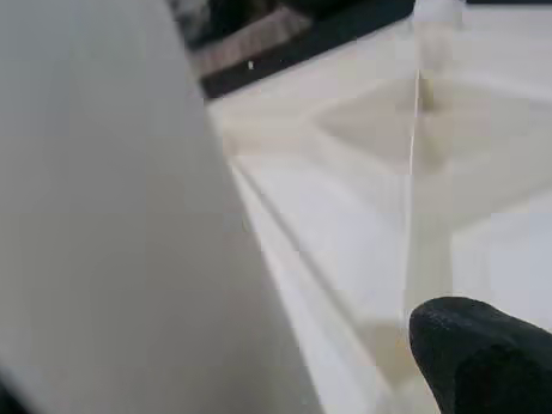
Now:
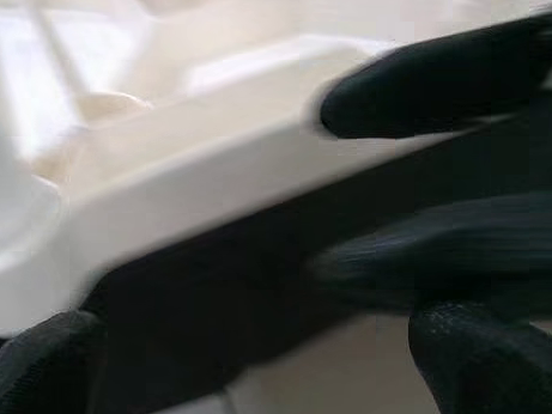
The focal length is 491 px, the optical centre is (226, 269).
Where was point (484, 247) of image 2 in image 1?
moved
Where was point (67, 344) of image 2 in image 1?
on the gripper
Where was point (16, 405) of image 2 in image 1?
on the gripper
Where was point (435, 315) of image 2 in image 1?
on the gripper
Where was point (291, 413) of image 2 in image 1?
out of view
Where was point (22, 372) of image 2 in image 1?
on the gripper
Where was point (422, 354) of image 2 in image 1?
on the gripper
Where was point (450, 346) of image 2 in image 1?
on the gripper
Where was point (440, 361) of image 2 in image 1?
on the gripper
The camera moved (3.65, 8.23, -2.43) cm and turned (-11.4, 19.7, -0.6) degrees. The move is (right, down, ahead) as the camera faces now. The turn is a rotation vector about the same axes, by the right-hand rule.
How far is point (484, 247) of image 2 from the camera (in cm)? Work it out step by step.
Match in image 1: it moved, so can't triangulate
Depth ≈ 8.6 cm
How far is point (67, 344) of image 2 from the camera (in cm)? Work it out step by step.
Match in image 1: it moves with the camera, so can't triangulate
Depth ≈ 8.5 cm
